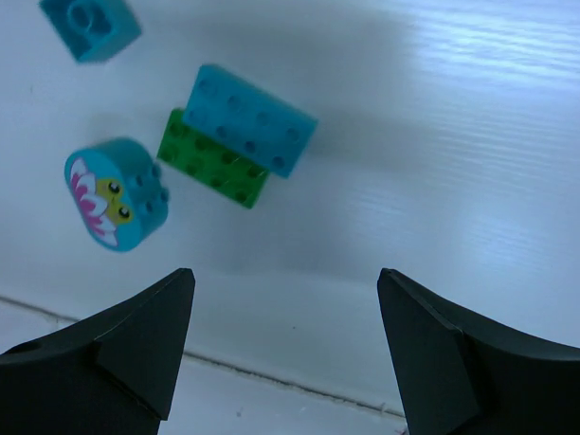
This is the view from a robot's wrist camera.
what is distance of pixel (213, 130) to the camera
around 19.1 cm
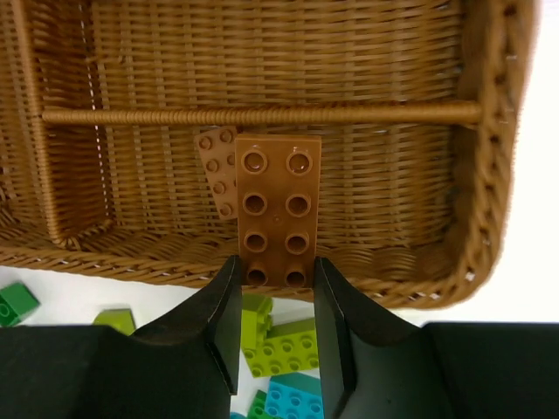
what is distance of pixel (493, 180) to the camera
around 16.1 cm
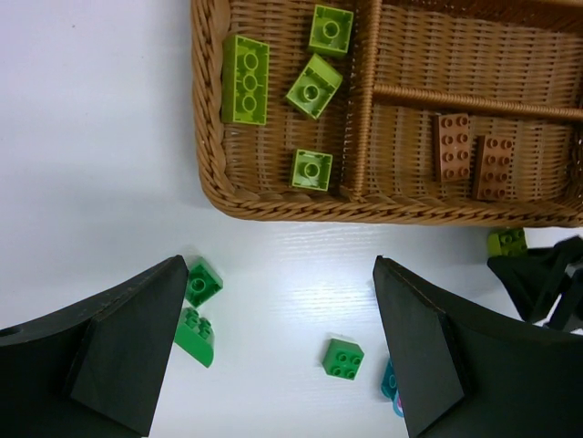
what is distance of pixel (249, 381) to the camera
around 36.7 cm
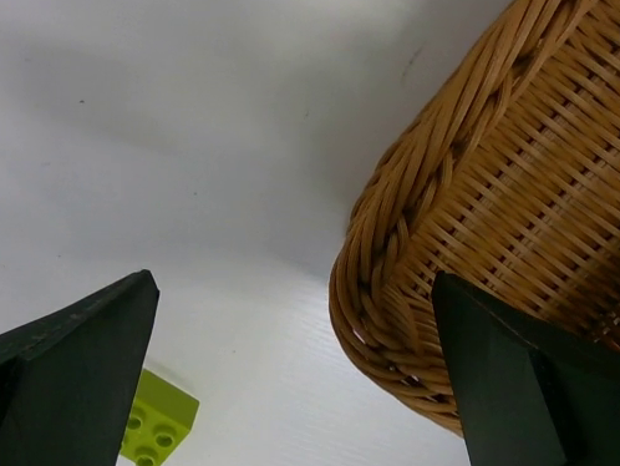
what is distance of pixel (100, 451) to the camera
around 11.3 cm
